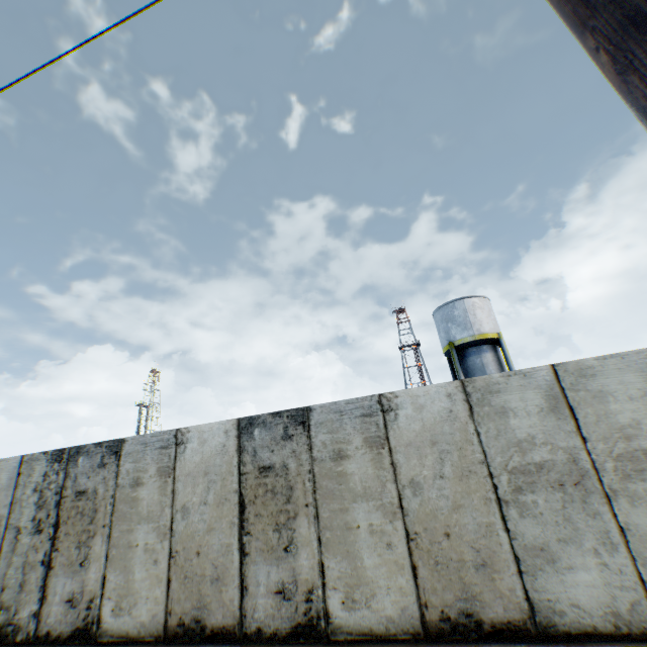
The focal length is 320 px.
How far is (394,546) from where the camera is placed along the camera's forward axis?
427 centimetres

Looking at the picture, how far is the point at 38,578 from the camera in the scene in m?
5.55

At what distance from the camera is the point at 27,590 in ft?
18.1

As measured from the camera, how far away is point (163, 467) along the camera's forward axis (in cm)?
564

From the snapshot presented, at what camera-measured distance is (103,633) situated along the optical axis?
4922 mm

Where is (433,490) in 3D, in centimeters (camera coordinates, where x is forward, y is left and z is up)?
(438, -148, -226)

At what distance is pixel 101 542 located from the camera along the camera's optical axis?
5.46m

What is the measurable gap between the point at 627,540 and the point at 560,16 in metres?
5.07

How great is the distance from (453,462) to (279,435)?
263 cm

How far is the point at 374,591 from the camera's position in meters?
4.16

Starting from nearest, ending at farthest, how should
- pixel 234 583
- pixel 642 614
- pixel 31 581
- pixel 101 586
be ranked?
pixel 642 614 < pixel 234 583 < pixel 101 586 < pixel 31 581

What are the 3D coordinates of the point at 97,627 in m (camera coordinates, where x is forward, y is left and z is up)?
(4.98, 3.48, -4.68)

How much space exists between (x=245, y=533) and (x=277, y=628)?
3.95 ft

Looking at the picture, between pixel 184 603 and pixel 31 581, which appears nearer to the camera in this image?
pixel 184 603

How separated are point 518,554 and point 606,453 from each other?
1648mm

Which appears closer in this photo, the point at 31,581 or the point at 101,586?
the point at 101,586

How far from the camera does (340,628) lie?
13.5 feet

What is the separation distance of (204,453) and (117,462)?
183 centimetres

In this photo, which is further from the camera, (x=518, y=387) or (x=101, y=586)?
(x=101, y=586)

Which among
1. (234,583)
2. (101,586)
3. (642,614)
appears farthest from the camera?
(101,586)

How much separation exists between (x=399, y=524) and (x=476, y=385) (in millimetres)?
2183

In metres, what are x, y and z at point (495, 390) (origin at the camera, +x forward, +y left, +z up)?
(4.60, -2.45, -0.96)

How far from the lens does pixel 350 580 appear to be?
4.27m
